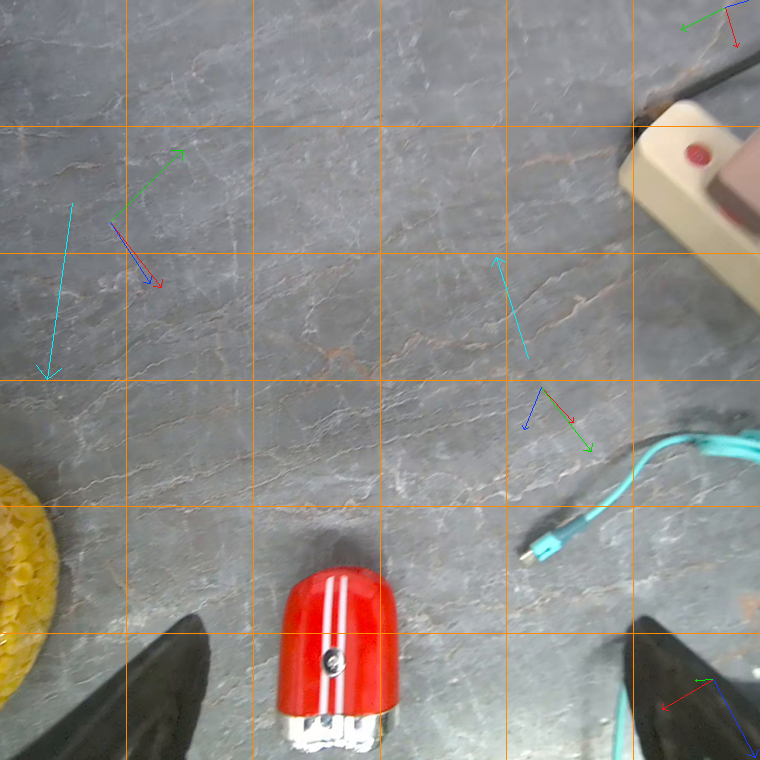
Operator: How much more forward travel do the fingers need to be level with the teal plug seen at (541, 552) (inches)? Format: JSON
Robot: {"estimate_in": 4.0}
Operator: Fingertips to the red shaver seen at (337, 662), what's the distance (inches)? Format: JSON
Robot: {"estimate_in": 4.8}
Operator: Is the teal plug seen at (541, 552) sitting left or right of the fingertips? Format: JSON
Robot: {"estimate": "right"}
